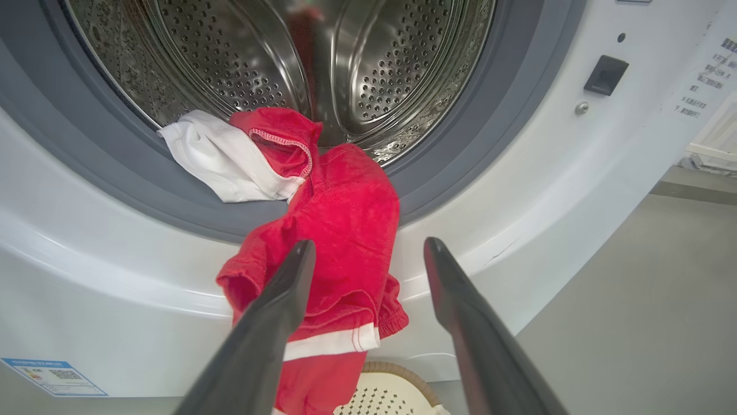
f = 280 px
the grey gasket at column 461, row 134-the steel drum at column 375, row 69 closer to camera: The grey gasket
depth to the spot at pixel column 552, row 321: 64.1 cm
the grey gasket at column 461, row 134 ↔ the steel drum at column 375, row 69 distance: 33.1 cm
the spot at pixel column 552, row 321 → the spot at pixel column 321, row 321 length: 64.7 cm
